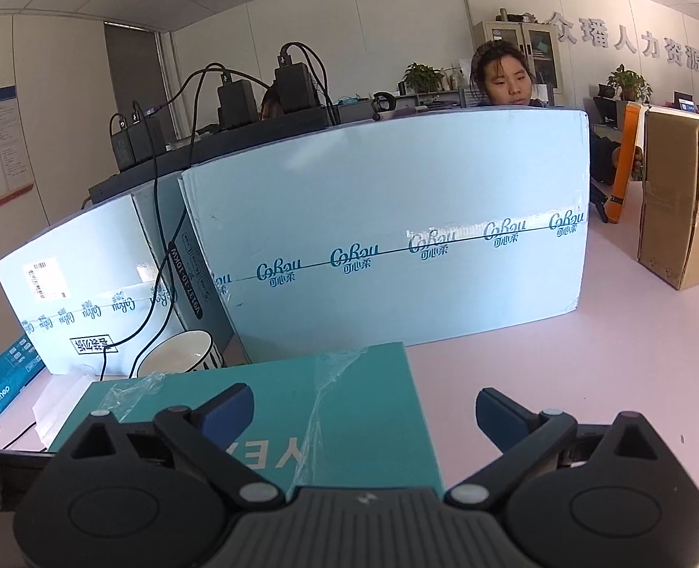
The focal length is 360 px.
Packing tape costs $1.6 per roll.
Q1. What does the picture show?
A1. A gripper's two dark jaws face a green box and large pale blue boxes in an office, with a person behind them.

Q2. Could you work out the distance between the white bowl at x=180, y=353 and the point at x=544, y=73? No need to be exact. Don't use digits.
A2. three hundred ninety-four centimetres

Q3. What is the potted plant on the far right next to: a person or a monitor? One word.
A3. Monitor

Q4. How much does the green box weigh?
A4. Can't tell from the photo.

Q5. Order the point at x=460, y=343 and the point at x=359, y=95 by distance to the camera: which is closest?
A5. the point at x=460, y=343

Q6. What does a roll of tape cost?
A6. $1.6 per roll

